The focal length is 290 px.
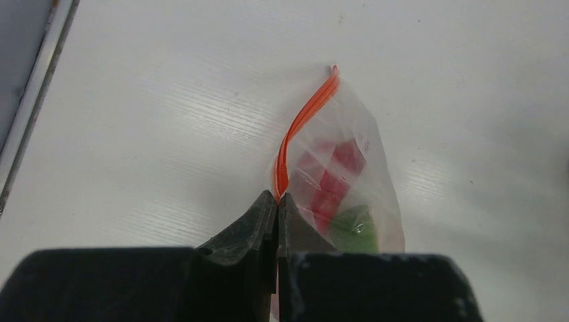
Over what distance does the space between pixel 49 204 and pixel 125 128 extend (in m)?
0.107

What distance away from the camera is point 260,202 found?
0.410ft

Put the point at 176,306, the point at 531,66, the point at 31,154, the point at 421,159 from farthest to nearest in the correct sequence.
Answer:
1. the point at 531,66
2. the point at 421,159
3. the point at 31,154
4. the point at 176,306

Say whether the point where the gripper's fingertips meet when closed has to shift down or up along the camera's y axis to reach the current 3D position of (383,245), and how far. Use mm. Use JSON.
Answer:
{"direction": "down", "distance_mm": 83}

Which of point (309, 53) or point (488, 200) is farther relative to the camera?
point (488, 200)

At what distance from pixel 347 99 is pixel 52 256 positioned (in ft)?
1.116

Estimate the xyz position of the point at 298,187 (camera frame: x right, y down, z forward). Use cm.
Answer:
(1.2, 2.6, 32.8)

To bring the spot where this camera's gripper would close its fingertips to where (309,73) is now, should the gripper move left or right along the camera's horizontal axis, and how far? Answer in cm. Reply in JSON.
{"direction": "right", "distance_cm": 3.0}

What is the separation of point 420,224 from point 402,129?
0.406 ft

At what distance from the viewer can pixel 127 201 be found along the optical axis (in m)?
0.307

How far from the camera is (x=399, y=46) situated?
14.18 inches

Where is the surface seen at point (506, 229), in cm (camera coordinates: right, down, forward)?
(30.2, 9.0, 39.8)

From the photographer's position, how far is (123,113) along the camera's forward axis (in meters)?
0.304

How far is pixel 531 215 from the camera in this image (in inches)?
15.97

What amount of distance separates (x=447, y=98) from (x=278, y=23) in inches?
9.20

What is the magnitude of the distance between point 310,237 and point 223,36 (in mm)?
294

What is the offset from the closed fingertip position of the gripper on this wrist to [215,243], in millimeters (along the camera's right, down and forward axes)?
(-16, 6, -67)

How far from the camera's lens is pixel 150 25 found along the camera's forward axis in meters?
0.306

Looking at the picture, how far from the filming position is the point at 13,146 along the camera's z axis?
0.292 meters

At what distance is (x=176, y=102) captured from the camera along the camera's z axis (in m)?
0.313

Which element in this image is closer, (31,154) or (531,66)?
(31,154)

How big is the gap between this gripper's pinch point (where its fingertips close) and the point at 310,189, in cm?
18.6

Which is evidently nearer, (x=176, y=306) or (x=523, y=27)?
(x=176, y=306)

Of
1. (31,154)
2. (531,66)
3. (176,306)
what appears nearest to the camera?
(176,306)

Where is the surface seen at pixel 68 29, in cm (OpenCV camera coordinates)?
(-22.4, -13.8, 29.3)

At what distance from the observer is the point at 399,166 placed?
1.197 feet

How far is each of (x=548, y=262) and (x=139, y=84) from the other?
0.586m
